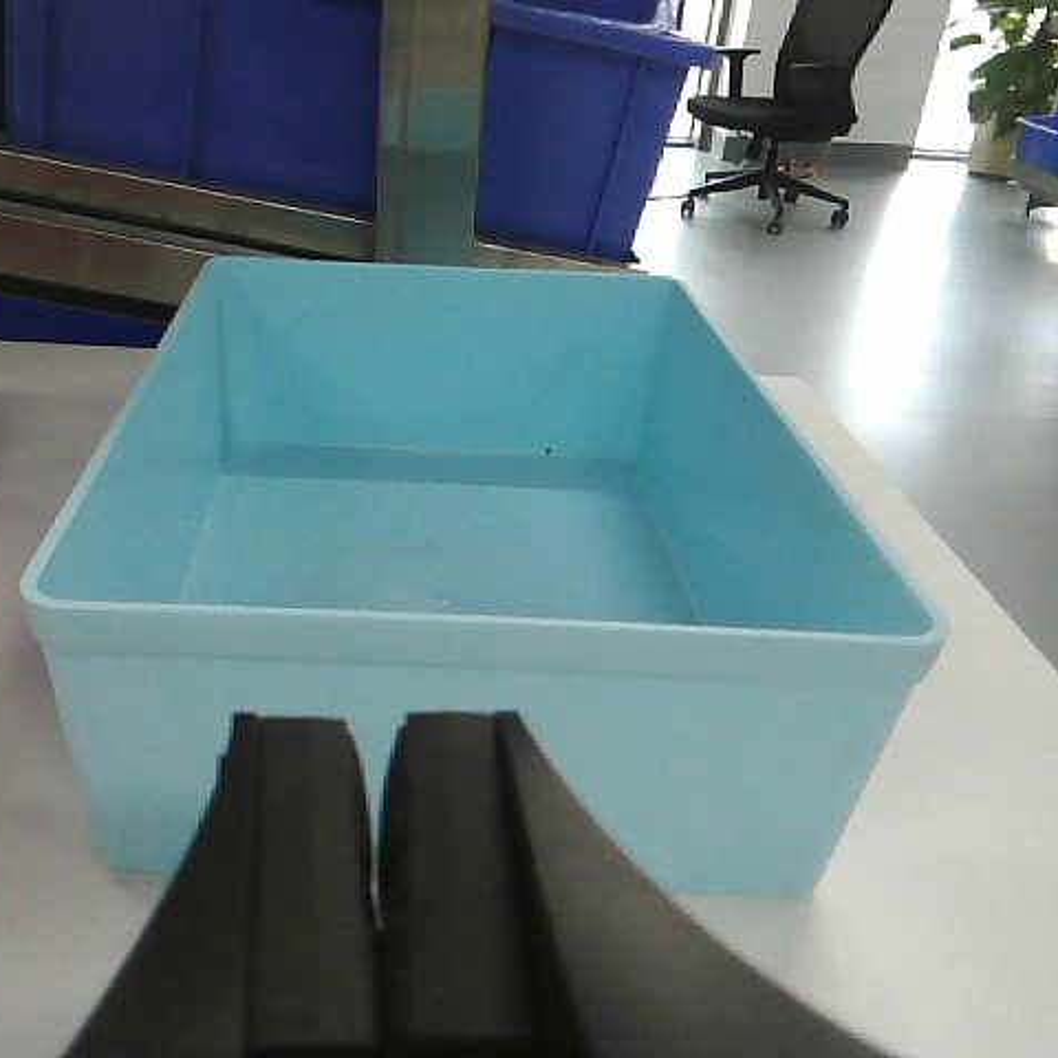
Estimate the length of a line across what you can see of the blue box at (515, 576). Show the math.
Physical span ≈ 24.0 cm
Opposite edges: (35, 558), (916, 592)
Span in pixels = √((916 − 35)² + (592 − 558)²) = 882 px
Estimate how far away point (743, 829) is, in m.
0.322
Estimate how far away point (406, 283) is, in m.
0.544
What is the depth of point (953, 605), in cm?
47.5
